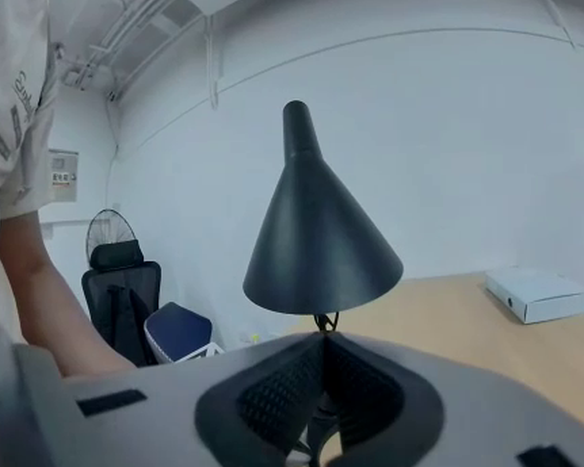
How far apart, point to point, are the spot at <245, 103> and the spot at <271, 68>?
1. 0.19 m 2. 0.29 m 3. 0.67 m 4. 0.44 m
2

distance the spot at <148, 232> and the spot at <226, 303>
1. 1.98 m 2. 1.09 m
2

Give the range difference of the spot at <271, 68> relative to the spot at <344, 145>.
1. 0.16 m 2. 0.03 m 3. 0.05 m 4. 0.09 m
1

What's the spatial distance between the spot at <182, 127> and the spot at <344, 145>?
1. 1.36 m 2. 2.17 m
1

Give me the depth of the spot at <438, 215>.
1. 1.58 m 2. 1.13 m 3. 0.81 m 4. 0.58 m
3

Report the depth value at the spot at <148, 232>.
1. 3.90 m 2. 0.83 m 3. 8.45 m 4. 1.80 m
4

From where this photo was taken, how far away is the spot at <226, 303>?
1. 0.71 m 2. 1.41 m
2

